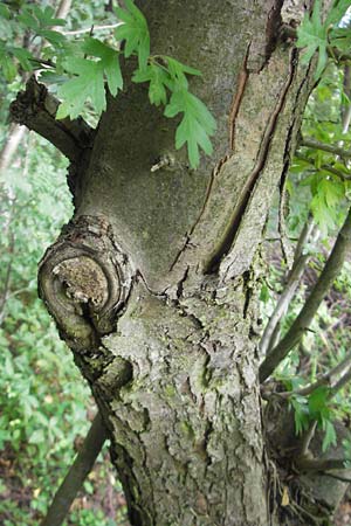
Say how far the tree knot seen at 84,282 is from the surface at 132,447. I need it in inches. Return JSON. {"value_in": 5.7}
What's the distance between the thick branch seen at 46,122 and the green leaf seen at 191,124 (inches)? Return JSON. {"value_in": 4.9}
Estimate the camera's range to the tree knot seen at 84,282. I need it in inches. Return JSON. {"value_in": 19.2}
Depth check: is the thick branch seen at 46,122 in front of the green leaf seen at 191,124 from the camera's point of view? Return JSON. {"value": false}
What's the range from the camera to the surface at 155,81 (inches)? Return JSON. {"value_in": 17.2}
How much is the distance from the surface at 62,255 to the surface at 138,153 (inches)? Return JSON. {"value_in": 3.3}
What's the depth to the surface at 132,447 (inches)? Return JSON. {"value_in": 21.8}
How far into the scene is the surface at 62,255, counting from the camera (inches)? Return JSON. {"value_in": 19.2}
